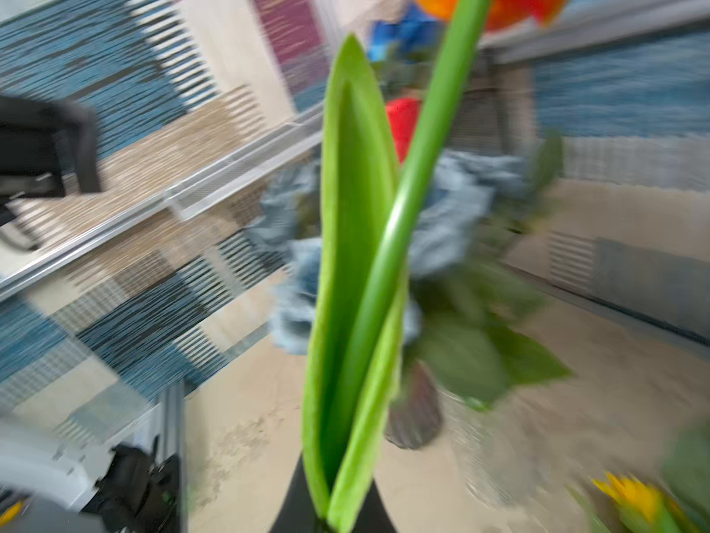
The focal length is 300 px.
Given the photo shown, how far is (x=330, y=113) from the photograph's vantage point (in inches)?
2.69

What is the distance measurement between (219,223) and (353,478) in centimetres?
72.2

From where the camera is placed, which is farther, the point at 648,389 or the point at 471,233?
the point at 648,389

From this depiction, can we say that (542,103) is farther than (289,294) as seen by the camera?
Yes

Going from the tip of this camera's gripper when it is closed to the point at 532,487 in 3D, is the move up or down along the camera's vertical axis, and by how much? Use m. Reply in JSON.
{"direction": "down", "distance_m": 0.193}

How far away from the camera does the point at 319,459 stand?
0.066 meters

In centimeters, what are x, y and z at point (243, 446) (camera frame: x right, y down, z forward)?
(-21.2, 31.5, 55.2)

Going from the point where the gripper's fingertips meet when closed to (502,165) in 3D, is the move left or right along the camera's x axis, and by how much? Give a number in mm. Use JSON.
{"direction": "right", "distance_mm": 106}

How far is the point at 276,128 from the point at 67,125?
49.1cm

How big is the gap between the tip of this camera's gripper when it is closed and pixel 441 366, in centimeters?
8.9

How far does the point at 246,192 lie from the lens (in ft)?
2.301

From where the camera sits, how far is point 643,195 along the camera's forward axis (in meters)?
0.408

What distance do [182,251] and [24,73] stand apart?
1.247 feet

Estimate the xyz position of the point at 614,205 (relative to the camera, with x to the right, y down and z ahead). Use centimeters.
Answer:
(35.5, -7.8, 44.1)

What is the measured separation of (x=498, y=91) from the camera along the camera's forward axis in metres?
0.470

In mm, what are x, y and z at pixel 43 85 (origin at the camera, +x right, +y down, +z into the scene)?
(-547, -295, 479)

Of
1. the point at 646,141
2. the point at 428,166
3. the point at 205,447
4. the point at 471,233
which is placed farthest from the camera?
the point at 205,447

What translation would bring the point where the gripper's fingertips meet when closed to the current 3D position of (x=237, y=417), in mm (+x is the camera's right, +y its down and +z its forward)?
(-239, 243, 513)

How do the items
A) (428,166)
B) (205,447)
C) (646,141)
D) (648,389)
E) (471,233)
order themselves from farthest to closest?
(205,447) → (648,389) → (646,141) → (471,233) → (428,166)

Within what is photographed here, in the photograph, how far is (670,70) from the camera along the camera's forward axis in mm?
328

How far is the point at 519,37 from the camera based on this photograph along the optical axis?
380mm

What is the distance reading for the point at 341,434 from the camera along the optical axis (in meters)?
0.068

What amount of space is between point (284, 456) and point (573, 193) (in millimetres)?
605

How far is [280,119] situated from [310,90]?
0.317 feet

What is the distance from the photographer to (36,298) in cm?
56.6

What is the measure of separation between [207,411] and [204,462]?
11.5 cm

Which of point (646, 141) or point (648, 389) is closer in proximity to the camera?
point (646, 141)
